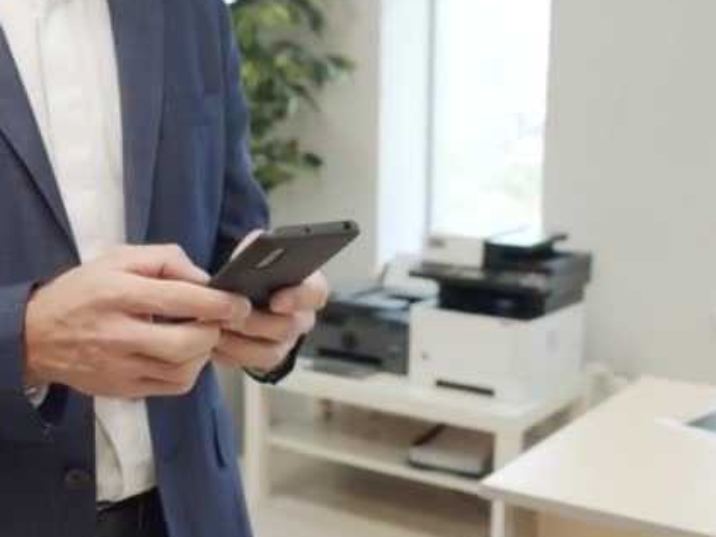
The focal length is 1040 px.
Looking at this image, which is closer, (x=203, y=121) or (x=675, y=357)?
(x=203, y=121)

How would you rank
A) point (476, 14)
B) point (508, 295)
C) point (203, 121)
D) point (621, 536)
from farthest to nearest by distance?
point (476, 14)
point (508, 295)
point (621, 536)
point (203, 121)

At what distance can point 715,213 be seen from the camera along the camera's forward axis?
121 inches

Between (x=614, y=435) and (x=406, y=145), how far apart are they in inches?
73.7

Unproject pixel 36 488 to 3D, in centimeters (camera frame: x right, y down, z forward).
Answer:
(-30, 20, 96)

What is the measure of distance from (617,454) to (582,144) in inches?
59.1

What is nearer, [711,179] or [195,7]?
[195,7]

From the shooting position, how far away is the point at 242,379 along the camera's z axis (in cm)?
377

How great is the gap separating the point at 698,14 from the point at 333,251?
2.39m

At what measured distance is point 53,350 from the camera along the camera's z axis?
0.84 meters

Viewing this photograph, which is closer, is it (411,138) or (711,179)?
(711,179)

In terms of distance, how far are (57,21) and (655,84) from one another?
7.90 feet

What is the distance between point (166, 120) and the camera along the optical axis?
1059 mm

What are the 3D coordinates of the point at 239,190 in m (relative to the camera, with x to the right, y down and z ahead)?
(-0.14, -0.09, 1.22)

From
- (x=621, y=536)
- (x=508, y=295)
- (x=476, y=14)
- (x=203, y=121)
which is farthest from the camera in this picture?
(x=476, y=14)

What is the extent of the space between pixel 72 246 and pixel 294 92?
254cm

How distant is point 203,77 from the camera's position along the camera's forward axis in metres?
1.14

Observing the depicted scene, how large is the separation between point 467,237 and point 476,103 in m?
0.91

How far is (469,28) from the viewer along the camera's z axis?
3664 mm

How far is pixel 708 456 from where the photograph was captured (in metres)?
1.94

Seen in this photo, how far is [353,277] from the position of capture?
3733mm

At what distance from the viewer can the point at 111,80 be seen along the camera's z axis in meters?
1.04

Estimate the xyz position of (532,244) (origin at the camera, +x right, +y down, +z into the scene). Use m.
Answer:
(0.48, -0.07, 2.91)
